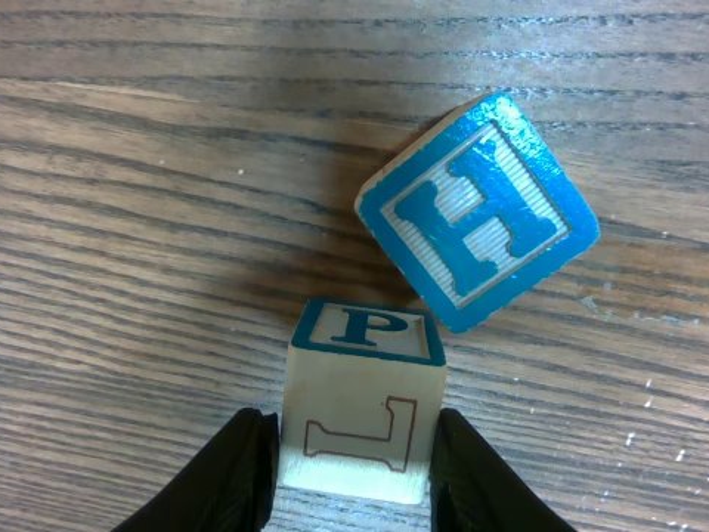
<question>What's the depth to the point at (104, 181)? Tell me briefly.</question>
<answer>Somewhere near 11.2 centimeters.</answer>
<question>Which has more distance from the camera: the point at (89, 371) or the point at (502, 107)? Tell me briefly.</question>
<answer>It's the point at (89, 371).</answer>
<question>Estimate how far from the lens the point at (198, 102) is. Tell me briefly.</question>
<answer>I'd say 10.7 centimeters.</answer>
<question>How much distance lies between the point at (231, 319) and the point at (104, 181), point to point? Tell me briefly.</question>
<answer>My estimate is 4.5 centimeters.</answer>
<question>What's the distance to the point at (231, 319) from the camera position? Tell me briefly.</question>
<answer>Looks like 11.9 centimeters.</answer>
